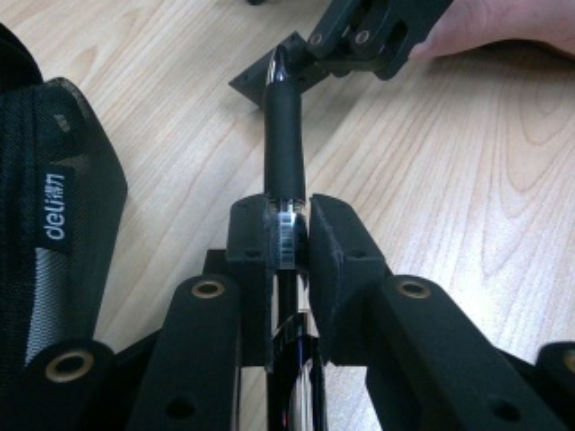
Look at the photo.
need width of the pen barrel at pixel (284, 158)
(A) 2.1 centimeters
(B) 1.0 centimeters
B
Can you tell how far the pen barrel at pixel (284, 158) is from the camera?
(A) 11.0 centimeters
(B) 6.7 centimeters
A
